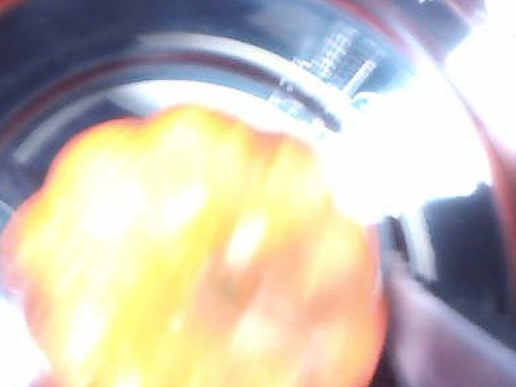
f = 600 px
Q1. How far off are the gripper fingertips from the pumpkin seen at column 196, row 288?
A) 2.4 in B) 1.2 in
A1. B

